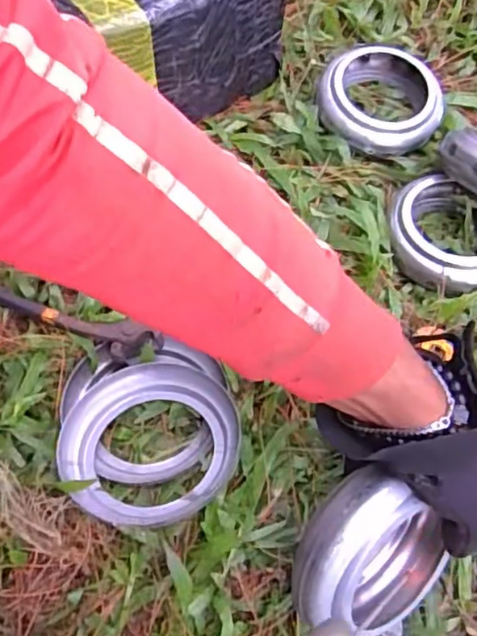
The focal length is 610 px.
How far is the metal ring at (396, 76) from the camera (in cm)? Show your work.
Edge pixels: (316, 99), (444, 100)
True size ≈ 13.4 cm
Size in the image = √((444 − 316)² + (100 − 99)²) = 128 px
Distance = focal length × true size / size in the image = 610 × 13.4 / 128 = 63.9 cm
